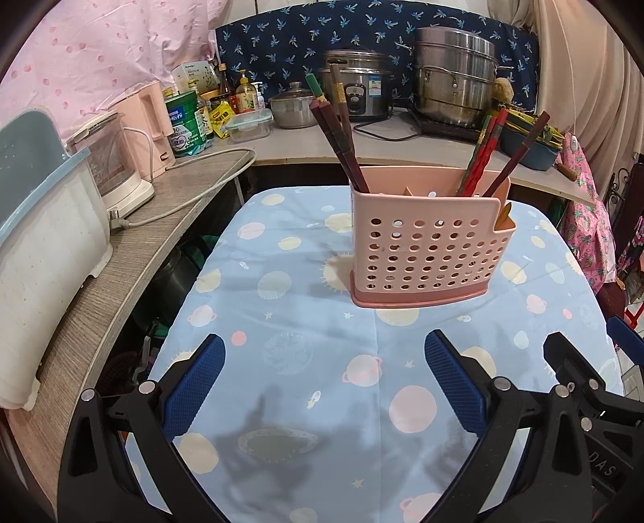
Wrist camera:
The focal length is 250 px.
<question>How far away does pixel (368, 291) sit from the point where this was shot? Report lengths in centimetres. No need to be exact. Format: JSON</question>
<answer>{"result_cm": 27}</answer>
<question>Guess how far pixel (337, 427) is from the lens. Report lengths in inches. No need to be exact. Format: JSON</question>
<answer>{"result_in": 8}</answer>
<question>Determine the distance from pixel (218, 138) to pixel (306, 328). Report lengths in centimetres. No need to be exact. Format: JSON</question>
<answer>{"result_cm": 80}</answer>
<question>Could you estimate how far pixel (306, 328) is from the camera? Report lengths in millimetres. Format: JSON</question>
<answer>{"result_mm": 272}</answer>
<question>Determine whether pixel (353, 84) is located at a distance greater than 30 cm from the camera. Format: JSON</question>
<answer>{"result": true}</answer>
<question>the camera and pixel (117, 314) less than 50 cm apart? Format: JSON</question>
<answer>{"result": true}</answer>
